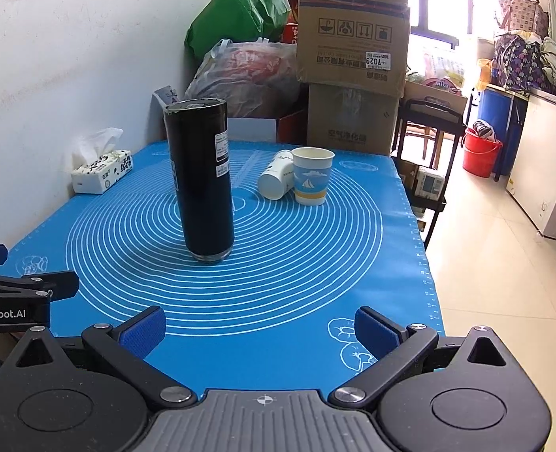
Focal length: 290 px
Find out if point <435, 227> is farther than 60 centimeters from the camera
Yes
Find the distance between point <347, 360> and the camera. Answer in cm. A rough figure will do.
26
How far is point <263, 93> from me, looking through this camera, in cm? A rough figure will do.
79
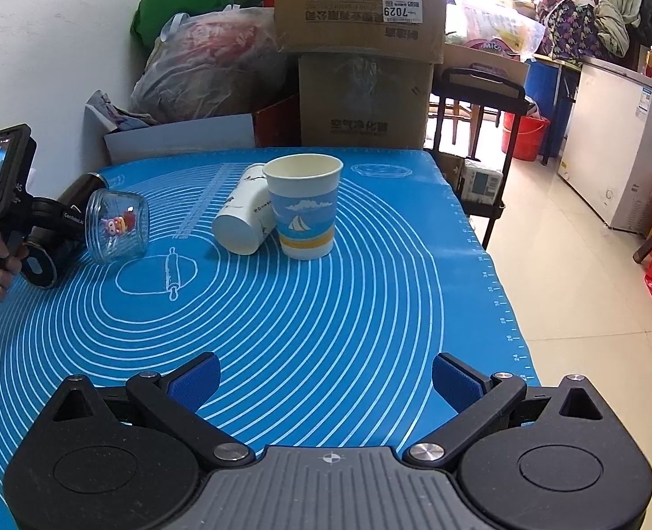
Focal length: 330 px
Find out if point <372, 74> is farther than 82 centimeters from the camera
No
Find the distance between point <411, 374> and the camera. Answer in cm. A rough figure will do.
22
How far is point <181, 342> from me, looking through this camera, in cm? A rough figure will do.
24
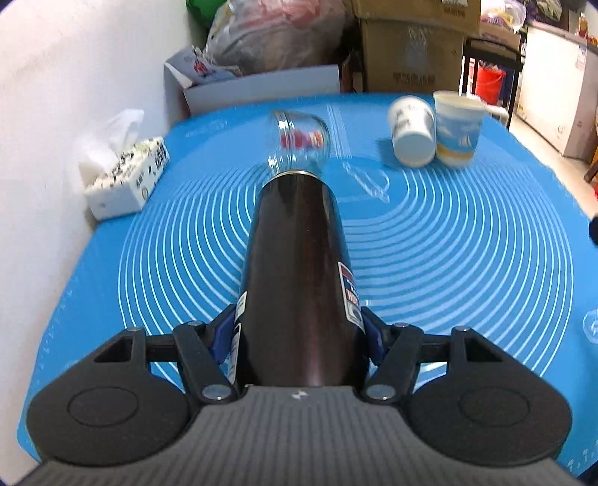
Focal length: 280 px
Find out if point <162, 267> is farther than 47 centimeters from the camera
No
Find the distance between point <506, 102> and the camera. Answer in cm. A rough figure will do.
166
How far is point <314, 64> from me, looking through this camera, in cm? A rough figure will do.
53
